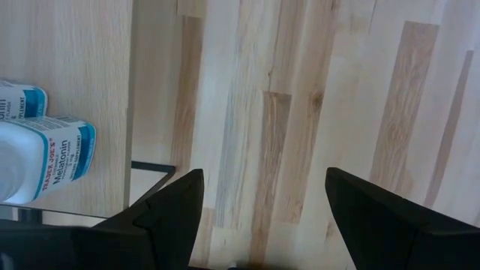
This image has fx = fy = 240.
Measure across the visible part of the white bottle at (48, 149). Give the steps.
True size ≈ 5.3 cm
Edge pixels: (48, 117), (48, 191)
Size in pixels = 191 - 117 = 74 px
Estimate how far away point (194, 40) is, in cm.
33.2
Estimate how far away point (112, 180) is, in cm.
21.2
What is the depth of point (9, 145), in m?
0.14
